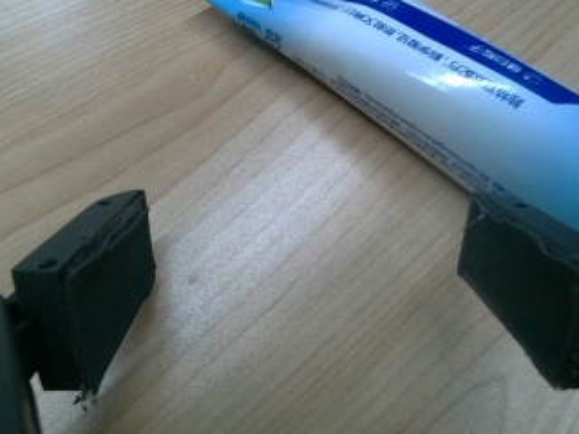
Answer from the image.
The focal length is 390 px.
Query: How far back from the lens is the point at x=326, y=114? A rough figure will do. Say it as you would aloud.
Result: one hundred thirty-five millimetres
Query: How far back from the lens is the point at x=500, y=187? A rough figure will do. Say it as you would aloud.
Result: one hundred ten millimetres
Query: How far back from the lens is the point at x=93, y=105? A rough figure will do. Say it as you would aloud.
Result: one hundred twenty-four millimetres
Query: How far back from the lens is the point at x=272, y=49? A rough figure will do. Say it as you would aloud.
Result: one hundred forty-four millimetres
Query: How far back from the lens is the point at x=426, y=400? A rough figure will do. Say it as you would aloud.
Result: one hundred one millimetres
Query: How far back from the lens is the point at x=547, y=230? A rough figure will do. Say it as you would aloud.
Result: seventy-four millimetres
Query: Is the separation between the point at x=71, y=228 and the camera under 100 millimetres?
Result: yep
